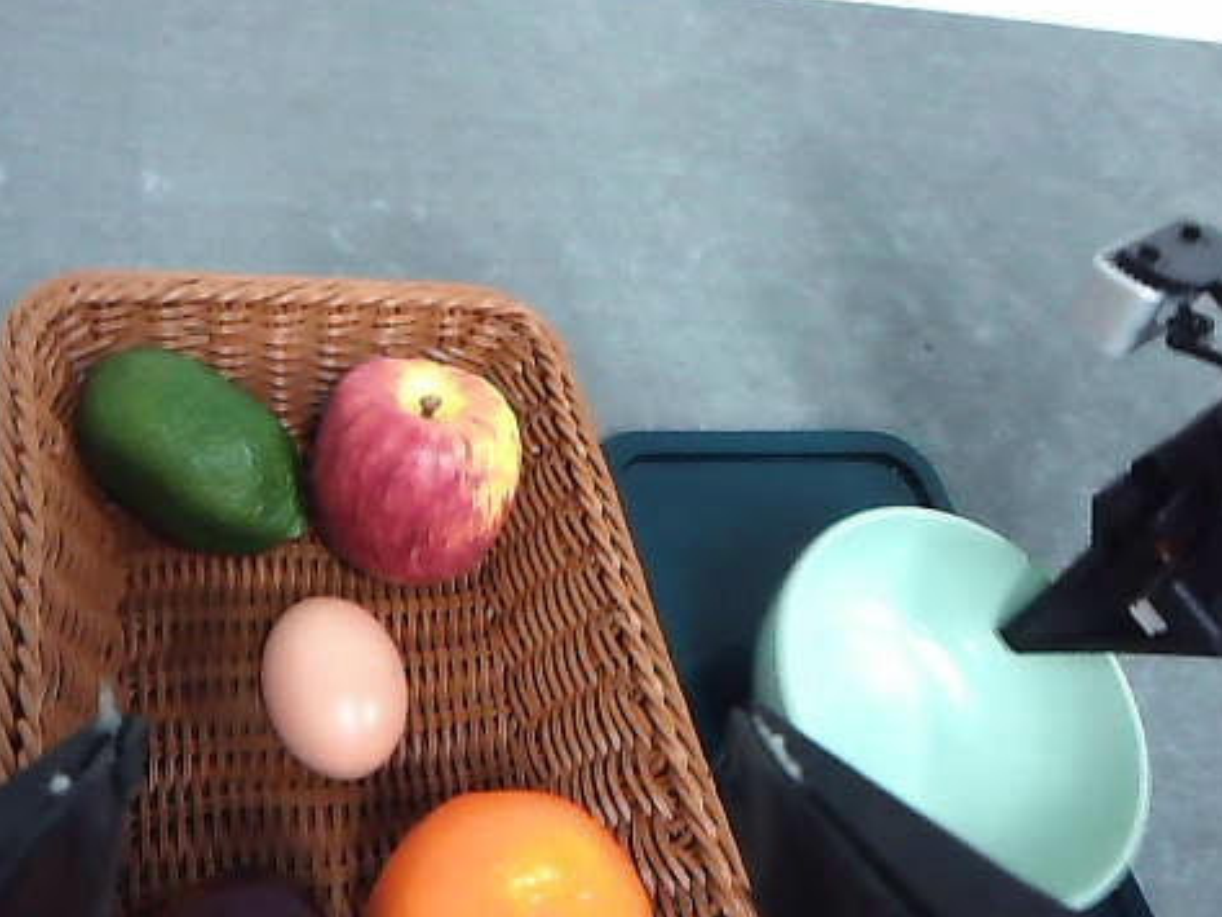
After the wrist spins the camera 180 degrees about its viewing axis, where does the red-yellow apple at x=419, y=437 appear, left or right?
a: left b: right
b
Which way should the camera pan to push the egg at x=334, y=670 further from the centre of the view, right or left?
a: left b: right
b
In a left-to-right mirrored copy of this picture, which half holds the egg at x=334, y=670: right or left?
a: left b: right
b
